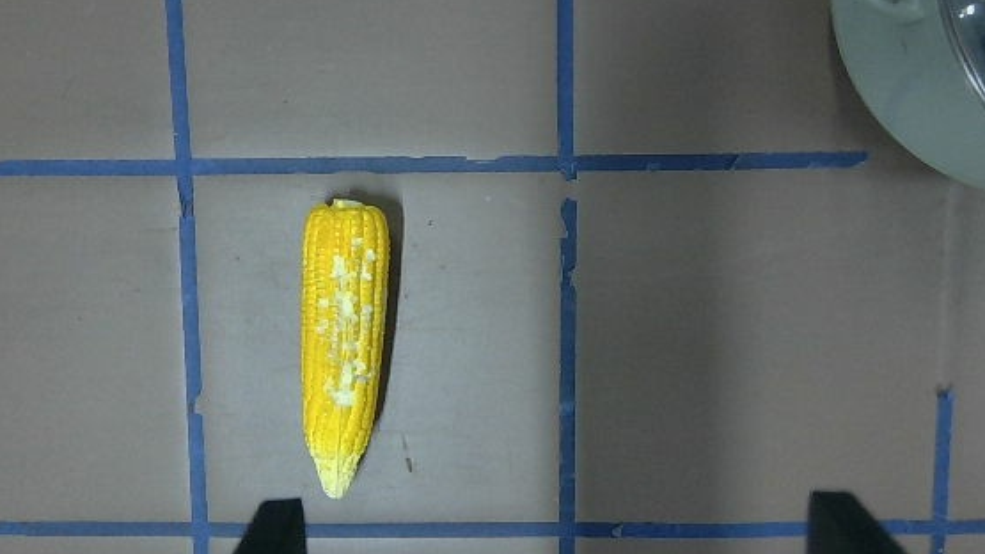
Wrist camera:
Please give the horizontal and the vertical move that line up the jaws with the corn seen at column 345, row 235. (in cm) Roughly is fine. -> left 9 cm, then up 1 cm
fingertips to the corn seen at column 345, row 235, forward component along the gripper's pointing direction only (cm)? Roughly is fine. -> ~32 cm
